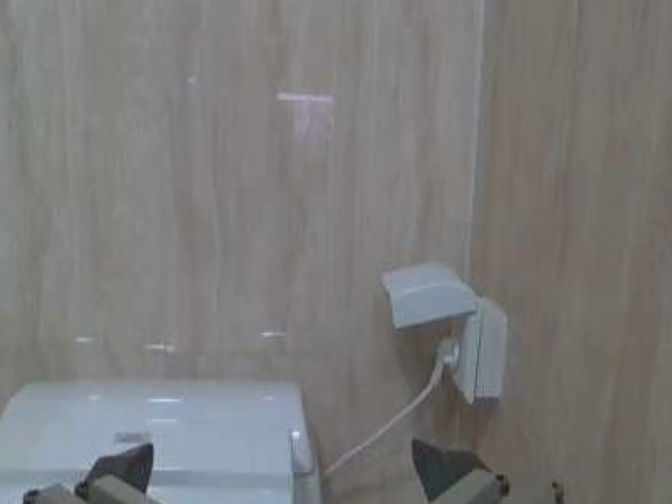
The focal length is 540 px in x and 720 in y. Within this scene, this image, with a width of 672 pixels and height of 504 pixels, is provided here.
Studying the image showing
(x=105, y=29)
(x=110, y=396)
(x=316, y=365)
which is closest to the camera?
(x=110, y=396)

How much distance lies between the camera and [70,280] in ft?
2.597

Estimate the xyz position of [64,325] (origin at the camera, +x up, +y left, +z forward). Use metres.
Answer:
(-0.085, 0.429, 0.798)

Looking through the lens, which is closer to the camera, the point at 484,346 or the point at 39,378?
the point at 484,346

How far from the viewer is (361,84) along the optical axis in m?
0.818

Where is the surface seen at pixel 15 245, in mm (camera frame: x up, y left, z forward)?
(10, 493, 774)

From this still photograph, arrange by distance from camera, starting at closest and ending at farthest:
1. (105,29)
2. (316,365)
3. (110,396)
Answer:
(110,396) → (105,29) → (316,365)

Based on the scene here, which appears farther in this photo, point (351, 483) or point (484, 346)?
point (351, 483)

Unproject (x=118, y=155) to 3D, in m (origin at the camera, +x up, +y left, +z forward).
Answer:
(0.109, 0.326, 0.780)

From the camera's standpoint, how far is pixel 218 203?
0.810 m

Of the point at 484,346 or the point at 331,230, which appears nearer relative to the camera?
the point at 484,346

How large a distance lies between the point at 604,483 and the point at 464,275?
36.1 centimetres

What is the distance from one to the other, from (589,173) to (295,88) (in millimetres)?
405

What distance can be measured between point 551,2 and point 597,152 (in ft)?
0.526

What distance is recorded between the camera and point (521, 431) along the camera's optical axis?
2.257 ft

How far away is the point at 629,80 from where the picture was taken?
529 mm

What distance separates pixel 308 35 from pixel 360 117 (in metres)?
0.116

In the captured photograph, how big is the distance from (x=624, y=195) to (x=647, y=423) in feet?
0.504

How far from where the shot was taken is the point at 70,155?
77.1 centimetres

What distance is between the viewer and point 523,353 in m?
0.690

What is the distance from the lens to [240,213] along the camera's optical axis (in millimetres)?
816

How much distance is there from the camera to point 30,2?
29.09 inches

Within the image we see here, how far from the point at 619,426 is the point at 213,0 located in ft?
2.090
